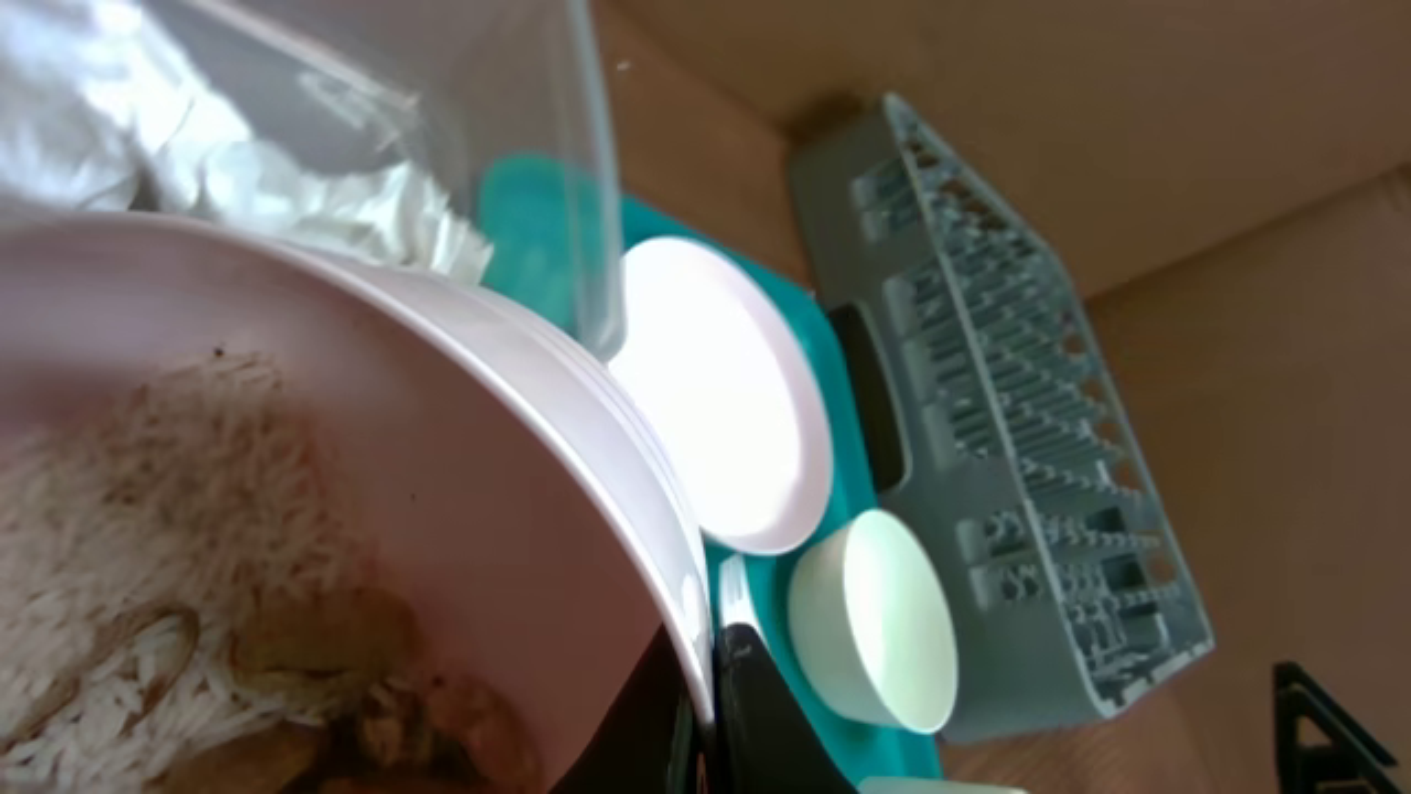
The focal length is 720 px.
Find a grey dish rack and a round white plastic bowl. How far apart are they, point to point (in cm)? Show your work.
Grey dish rack: pixel (1010, 475), depth ~ 47.6 cm
Round white plastic bowl: pixel (898, 631), depth ~ 44.3 cm
Gap in the image plane ~ 12.6 cm
Depth gap = 47.6 - 44.3 = 3.3 cm
Straight-line distance = sqrt(gap in the image plane**2 + depth gap**2) = sqrt(12.6**2 + 3.3**2) = 13.0 cm
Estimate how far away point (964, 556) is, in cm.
48.6
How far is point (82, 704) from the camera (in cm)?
10.4
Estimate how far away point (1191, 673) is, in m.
0.934
